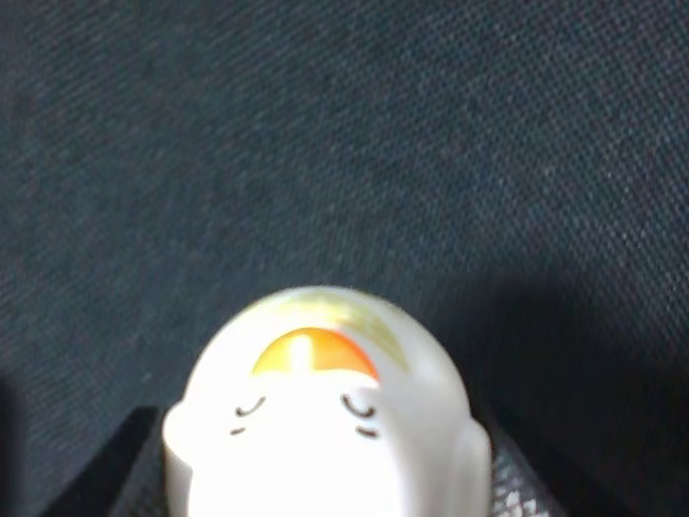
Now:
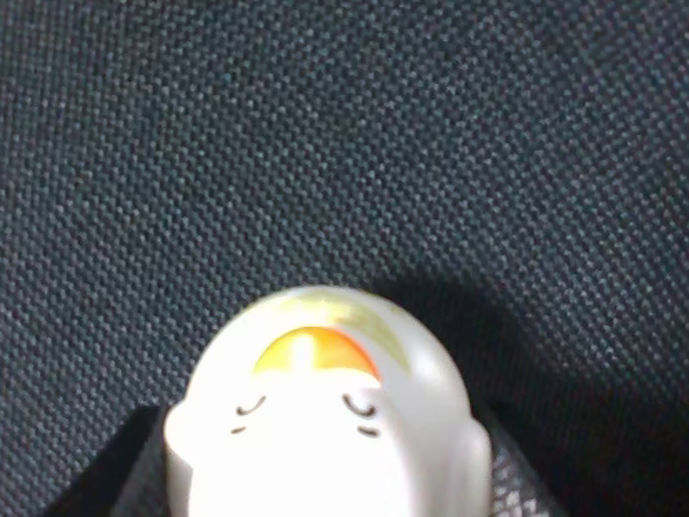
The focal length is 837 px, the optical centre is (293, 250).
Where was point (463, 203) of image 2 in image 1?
[584, 66]
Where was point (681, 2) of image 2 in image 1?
out of view
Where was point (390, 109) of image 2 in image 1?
out of view
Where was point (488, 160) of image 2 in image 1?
[606, 33]
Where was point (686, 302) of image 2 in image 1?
out of view
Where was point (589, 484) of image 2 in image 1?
on the gripper
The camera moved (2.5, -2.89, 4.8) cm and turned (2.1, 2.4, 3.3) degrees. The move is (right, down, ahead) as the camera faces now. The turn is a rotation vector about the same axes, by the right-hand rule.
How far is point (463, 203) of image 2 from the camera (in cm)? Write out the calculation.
Match in image 1: (584, 66)
Lens distortion: small
Corrected for the turn = (584, 66) rotated by (-2.1, -2.4, -3.3) degrees = (533, 85)
Disparity in y = 85 - 203 = -118 px
Pixels from centre = 85 - 250 = -165 px
Depth = (focal length × move down - pixels from centre × move ahead) / disparity = (837 × (-2.89) - (-165) × 4.8) / (-118) = (-2418.93 - (-792)) / (-118) = -1626.93 / (-118) = 13.8 cm
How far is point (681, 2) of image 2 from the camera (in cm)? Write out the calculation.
Match in image 1: out of view, so can't triangulate
Depth by eye ≈ 13.6 cm
